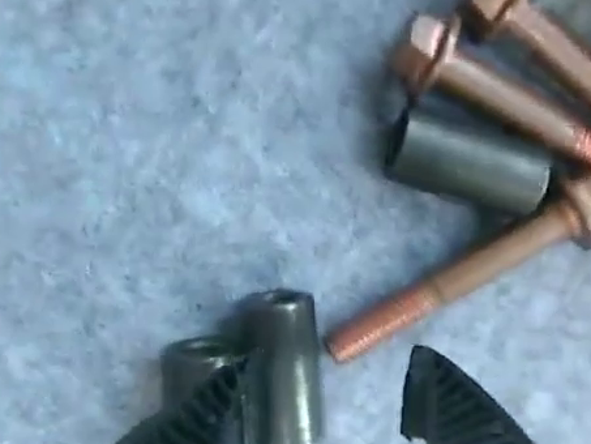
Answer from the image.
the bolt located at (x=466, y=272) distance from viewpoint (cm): 13.8
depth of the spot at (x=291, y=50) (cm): 14.0
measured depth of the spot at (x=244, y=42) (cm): 13.9
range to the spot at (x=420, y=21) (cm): 12.6
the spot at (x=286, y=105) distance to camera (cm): 14.1
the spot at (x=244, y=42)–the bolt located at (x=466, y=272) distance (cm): 7.5
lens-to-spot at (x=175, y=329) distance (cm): 14.6
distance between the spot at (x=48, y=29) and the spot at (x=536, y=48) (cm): 10.9
